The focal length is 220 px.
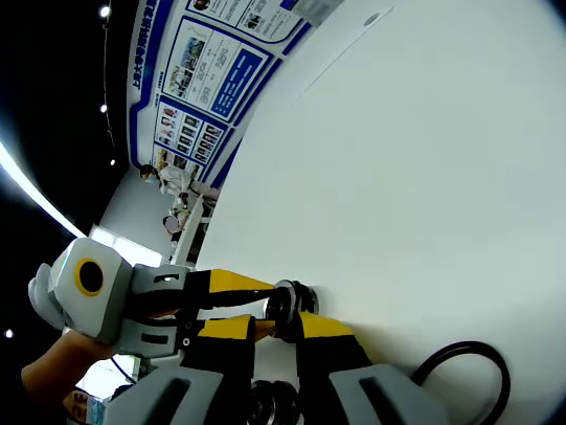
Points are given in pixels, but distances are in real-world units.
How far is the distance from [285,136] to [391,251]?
0.307 metres

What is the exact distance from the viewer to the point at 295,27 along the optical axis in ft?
4.910

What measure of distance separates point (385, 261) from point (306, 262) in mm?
74

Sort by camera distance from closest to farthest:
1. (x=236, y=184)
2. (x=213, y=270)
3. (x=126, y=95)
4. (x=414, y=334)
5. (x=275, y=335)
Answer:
(x=414, y=334) → (x=275, y=335) → (x=213, y=270) → (x=236, y=184) → (x=126, y=95)

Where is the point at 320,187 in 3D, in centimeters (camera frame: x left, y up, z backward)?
(-3.4, 2.2, -19.8)

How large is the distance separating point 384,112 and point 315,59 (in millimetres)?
406

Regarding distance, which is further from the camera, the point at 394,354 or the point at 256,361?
the point at 256,361

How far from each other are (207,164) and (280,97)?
10.619 feet

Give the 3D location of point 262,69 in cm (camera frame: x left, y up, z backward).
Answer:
(20.7, 149.4, -196.3)

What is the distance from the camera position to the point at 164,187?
226.8 centimetres

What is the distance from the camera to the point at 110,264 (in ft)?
0.400

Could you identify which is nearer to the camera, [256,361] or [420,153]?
[420,153]

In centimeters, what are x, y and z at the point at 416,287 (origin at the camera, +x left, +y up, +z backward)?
(-6.2, -3.4, -8.4)

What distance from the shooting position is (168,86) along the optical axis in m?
2.163

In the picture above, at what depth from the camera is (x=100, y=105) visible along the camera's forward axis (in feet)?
6.859

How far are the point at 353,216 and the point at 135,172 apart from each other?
16.143 feet

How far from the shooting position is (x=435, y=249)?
0.083 m

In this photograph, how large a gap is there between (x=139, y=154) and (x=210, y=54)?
8.484ft

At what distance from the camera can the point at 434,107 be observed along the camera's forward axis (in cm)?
10.7

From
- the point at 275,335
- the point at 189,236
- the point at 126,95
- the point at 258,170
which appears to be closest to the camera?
the point at 275,335

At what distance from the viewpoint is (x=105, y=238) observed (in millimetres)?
3203

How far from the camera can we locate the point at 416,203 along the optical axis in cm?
10.3

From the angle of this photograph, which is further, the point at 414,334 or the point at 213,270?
the point at 213,270
